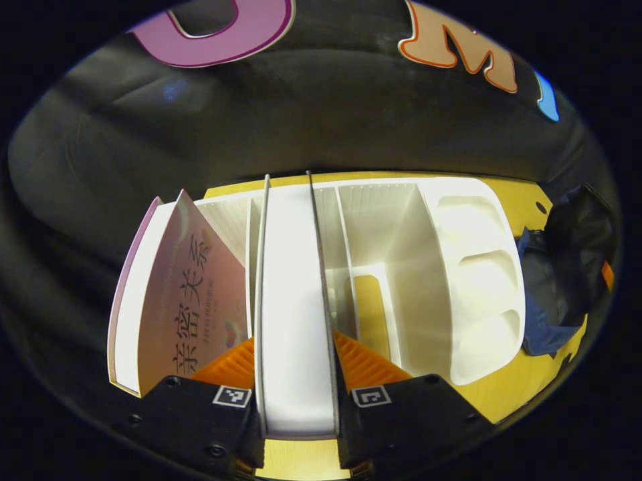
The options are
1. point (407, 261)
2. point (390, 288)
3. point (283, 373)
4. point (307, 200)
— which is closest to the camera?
point (283, 373)

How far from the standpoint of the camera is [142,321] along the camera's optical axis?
0.073 metres

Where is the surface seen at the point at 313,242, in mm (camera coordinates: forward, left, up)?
(138, 5, -1)

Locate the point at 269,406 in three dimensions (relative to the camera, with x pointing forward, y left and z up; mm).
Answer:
(71, 22, -91)

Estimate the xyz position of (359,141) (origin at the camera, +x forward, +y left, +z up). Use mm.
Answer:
(376, -80, 221)

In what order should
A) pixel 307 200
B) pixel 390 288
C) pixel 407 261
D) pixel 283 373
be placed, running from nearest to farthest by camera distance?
pixel 283 373, pixel 307 200, pixel 407 261, pixel 390 288

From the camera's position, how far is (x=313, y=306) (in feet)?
0.366

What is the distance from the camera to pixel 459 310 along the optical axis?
153 millimetres

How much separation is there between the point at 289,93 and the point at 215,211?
0.244m

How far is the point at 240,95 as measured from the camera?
0.250 meters

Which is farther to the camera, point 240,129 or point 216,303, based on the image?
point 240,129

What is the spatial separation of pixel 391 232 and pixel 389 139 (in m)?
0.237

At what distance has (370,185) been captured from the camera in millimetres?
214

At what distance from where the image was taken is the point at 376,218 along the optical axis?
25.6 centimetres

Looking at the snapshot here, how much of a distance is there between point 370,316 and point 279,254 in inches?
9.18

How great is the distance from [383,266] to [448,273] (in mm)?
177

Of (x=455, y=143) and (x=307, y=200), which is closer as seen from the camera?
(x=307, y=200)

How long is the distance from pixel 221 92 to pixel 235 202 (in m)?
0.233

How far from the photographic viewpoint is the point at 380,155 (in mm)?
418

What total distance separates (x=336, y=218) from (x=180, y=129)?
34.4cm

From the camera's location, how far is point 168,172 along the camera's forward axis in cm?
36.1

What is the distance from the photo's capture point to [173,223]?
11.8cm

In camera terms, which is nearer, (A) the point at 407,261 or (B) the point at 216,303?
(B) the point at 216,303
